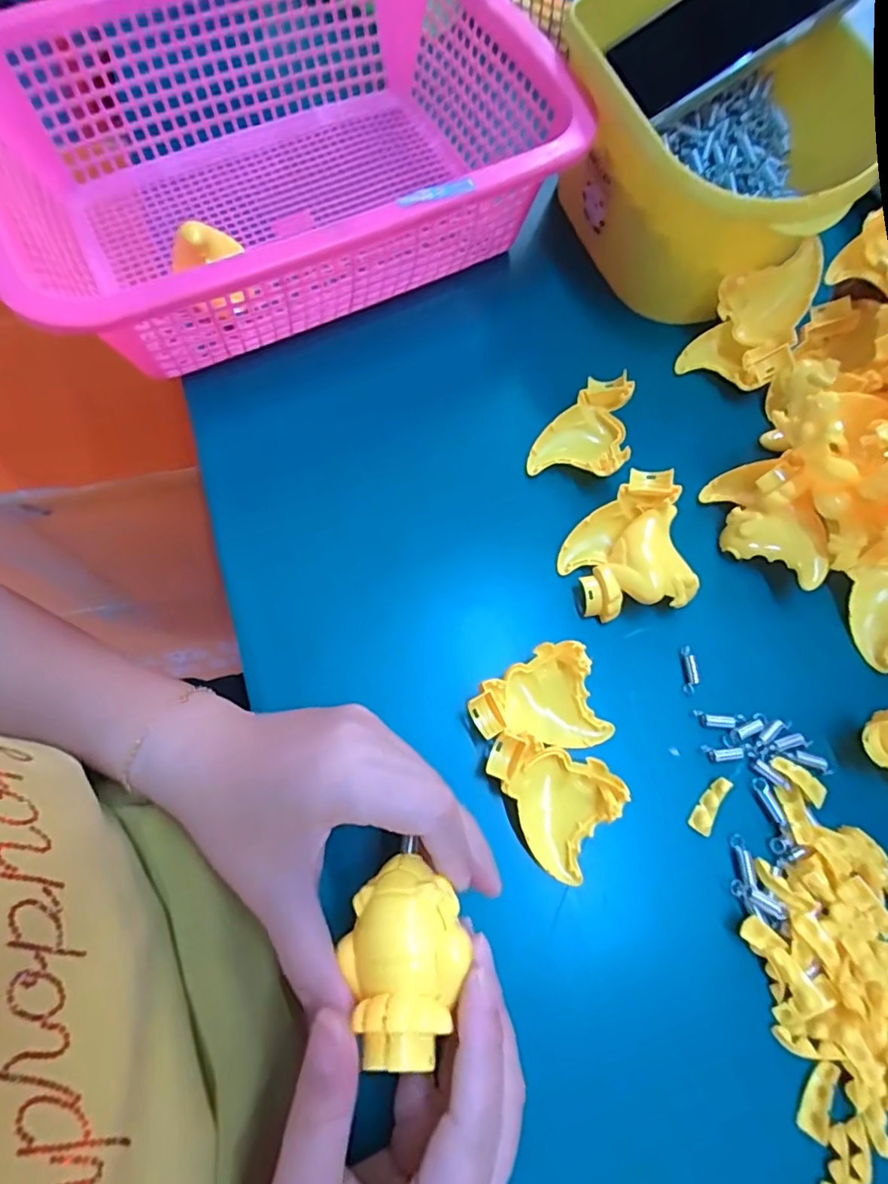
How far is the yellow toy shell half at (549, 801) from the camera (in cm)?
27.3
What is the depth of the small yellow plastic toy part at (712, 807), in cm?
29.0
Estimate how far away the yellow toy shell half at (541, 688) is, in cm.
29.1
